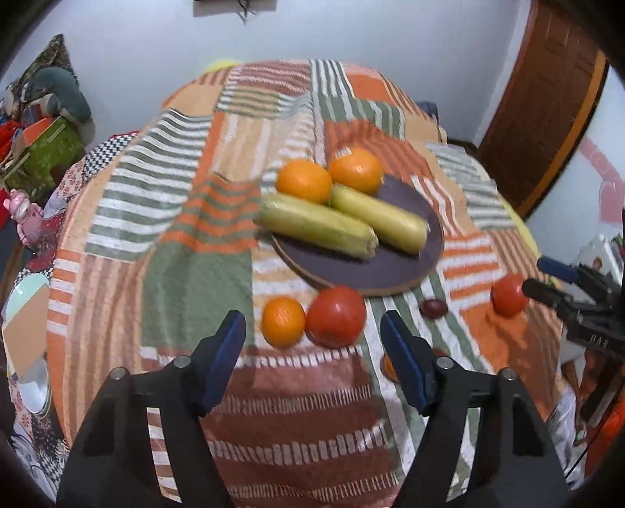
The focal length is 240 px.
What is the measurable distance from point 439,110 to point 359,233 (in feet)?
6.195

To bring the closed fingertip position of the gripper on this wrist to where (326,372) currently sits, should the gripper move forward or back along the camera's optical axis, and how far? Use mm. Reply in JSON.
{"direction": "forward", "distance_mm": 36}

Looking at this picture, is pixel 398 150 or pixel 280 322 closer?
pixel 280 322

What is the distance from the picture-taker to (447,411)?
5.0 cm

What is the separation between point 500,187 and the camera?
5.213 ft

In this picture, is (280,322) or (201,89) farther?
(201,89)

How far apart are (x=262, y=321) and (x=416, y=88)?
1.778 m

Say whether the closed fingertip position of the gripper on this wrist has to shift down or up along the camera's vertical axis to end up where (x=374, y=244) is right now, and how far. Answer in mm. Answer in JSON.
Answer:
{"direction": "up", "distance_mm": 42}

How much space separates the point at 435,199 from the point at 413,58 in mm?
1474

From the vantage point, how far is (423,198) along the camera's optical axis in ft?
0.910

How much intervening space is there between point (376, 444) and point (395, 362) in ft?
0.315

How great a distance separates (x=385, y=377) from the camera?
0.533ft

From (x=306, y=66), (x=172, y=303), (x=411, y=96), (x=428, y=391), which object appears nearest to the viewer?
(x=428, y=391)

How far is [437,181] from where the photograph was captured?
329mm

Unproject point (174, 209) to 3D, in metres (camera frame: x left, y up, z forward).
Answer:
(0.173, 0.053, 0.259)

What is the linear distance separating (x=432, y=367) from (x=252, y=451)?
0.136 m

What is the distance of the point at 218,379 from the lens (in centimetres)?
7.5

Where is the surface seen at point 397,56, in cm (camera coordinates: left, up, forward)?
(-51.6, 120.7, 105.3)

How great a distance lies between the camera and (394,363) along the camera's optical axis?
9.2 centimetres

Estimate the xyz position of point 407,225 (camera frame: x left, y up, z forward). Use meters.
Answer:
(-0.091, 0.026, 0.220)

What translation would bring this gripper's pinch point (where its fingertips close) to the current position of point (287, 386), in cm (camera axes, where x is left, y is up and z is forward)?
(1.9, -6.4, 2.5)

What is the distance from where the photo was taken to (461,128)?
1.626 metres

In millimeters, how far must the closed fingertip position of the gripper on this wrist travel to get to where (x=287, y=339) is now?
47

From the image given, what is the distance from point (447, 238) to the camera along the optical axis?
0.260 metres

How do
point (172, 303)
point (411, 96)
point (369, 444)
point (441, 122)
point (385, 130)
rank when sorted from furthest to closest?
point (441, 122) → point (411, 96) → point (385, 130) → point (172, 303) → point (369, 444)

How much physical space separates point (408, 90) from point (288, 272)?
168.3 cm
